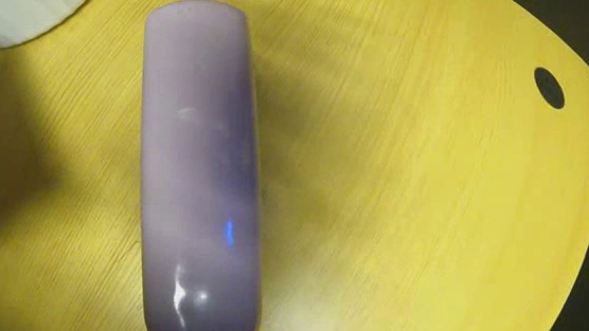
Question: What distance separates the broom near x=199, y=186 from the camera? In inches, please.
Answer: I'd say 3.2 inches.

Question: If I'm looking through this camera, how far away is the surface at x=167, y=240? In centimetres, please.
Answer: Its depth is about 7.8 centimetres.

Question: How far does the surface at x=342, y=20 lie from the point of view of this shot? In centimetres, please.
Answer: I'd estimate 16.4 centimetres.

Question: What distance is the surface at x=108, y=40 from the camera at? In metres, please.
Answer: The camera is 0.141 metres from the surface at x=108, y=40.

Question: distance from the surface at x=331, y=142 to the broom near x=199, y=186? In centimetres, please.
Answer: About 8.2 centimetres apart.

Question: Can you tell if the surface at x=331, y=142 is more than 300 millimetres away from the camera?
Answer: No

